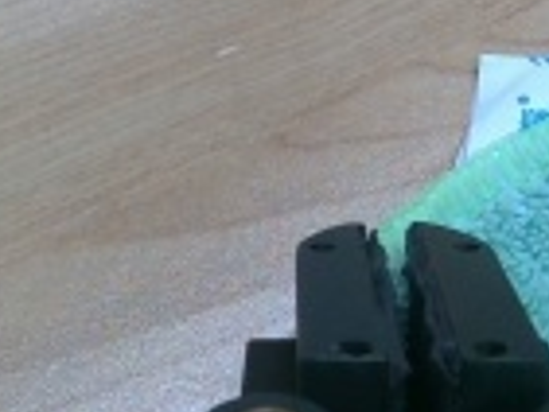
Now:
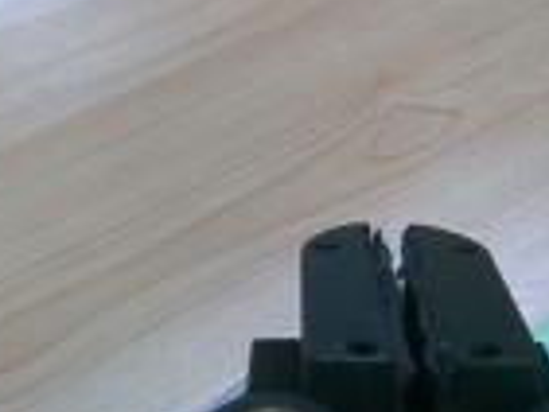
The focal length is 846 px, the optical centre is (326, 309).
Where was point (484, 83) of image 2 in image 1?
out of view
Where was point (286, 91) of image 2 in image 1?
out of view
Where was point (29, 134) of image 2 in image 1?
out of view
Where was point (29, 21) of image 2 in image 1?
out of view
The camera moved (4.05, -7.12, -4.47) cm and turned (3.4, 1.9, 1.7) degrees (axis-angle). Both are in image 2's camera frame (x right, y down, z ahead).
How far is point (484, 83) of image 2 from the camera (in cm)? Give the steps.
Same point in image 1: out of view, so can't triangulate
Depth ≈ 24.1 cm
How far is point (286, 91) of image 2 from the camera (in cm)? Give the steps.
Same point in image 1: out of view, so can't triangulate
Depth ≈ 23.1 cm
